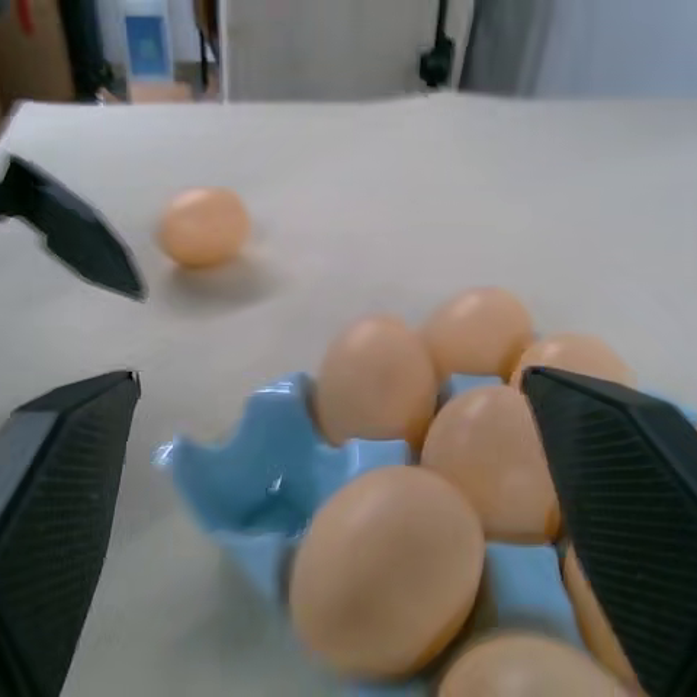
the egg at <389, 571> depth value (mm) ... 129
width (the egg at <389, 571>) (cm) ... 4
